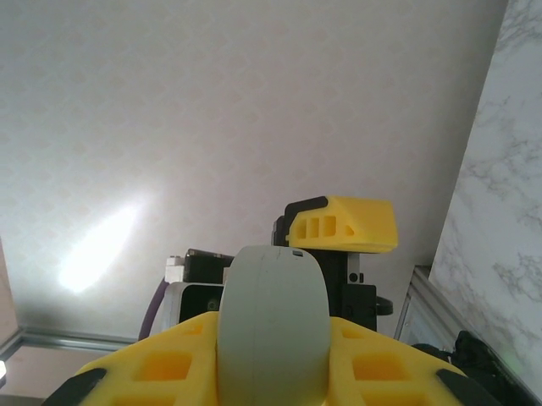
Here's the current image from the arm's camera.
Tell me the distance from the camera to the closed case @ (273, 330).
7.7cm
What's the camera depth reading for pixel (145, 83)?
63.9cm
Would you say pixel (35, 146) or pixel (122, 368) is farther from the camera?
pixel (35, 146)
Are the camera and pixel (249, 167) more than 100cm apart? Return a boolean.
false
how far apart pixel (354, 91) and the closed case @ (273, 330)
65.5cm
